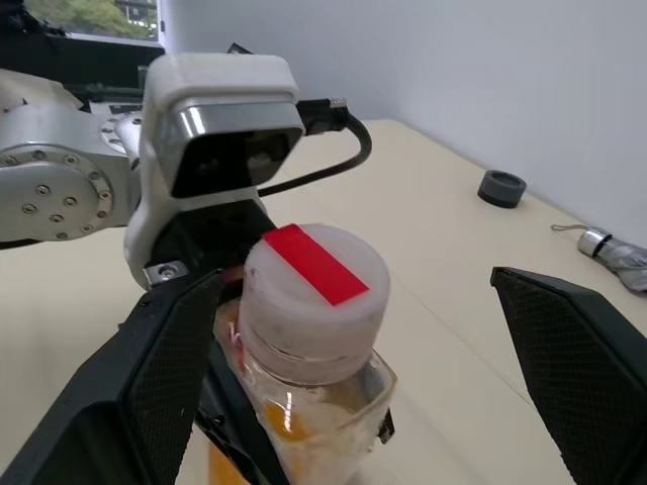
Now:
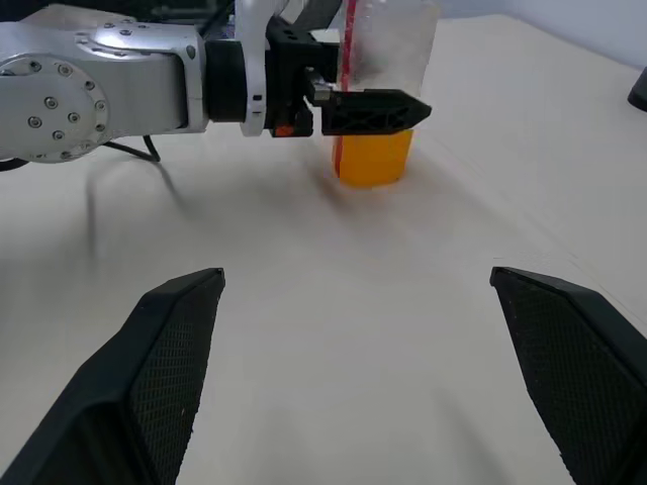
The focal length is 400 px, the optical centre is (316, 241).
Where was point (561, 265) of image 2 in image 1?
[418, 319]
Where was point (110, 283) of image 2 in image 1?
[52, 340]
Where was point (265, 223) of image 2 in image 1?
hidden
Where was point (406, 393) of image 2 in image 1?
hidden
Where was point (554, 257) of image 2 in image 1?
[413, 313]
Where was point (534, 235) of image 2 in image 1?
[401, 298]
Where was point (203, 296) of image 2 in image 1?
on the gripper
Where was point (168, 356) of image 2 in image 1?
on the gripper
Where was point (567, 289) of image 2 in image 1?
on the gripper
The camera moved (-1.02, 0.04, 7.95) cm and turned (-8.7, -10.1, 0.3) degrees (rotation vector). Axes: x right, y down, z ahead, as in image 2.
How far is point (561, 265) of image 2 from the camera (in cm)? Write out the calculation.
Match in image 1: (418, 319)
Lens distortion: small
With the camera's turn undone = (418, 319) rotated by (8.7, 10.1, -0.3) degrees = (495, 259)
Disparity in x = 495 - 561 = -66 px
Pixels from centre = 495 - 316 = 179 px
Depth = (focal length · move right - pixels from centre · move ahead) / disparity = (400 · (-1.02) - 179 · 7.95) / (-66) = (-408 - 1423.05) / (-66) = -1831.05 / (-66) = 27.7 cm
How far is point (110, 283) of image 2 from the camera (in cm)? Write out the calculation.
Match in image 1: (52, 340)
Lens distortion: small
With the camera's turn undone = (52, 340) rotated by (8.7, 10.1, -0.3) degrees = (149, 272)
Disparity in x = 149 - 110 = 39 px
Pixels from centre = 149 - 316 = -167 px
Depth = (focal length · move right - pixels from centre · move ahead) / disparity = (400 · (-1.02) - (-167) · 7.95) / 39 = (-408 - (-1327.65)) / 39 = 919.65 / 39 = 23.6 cm
